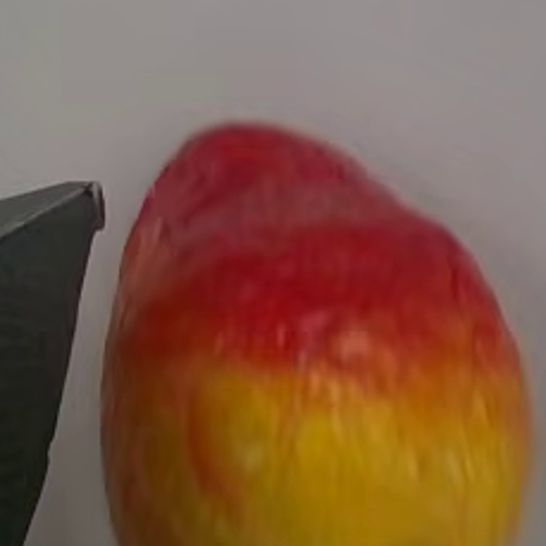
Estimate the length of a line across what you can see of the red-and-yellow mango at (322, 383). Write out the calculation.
Actual size ≈ 4.7 cm
Edge pixels: (103, 383), (525, 383)
Apparent size = 525 - 103 = 422 px
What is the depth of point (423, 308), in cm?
10.1
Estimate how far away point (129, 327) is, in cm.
10.1
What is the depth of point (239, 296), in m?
0.098
